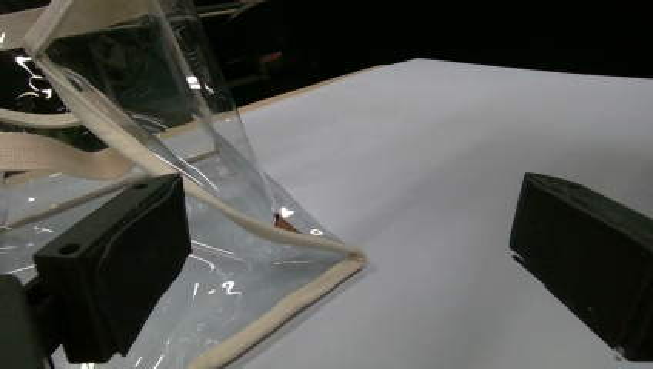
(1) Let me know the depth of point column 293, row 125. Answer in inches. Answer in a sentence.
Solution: Point column 293, row 125 is at a depth of 16.8in.
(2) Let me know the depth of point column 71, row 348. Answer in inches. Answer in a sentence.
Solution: Point column 71, row 348 is at a depth of 2.4in.
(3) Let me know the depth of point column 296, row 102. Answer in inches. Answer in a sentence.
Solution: Point column 296, row 102 is at a depth of 20.1in.
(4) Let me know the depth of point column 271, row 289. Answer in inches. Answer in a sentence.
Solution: Point column 271, row 289 is at a depth of 7.8in.
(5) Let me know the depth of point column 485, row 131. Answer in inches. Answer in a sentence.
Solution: Point column 485, row 131 is at a depth of 14.2in.
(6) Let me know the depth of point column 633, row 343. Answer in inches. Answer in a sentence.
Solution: Point column 633, row 343 is at a depth of 2.5in.
